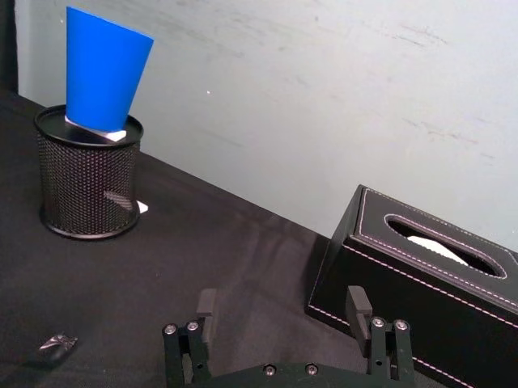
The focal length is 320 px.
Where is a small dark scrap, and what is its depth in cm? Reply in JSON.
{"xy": [56, 343], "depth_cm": 20.4}
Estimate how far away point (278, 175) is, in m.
0.738
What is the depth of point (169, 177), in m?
0.428
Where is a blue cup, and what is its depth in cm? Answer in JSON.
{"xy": [102, 71], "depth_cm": 23.3}
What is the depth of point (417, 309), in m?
0.259
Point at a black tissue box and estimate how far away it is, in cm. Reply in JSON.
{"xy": [420, 284], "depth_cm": 24.9}
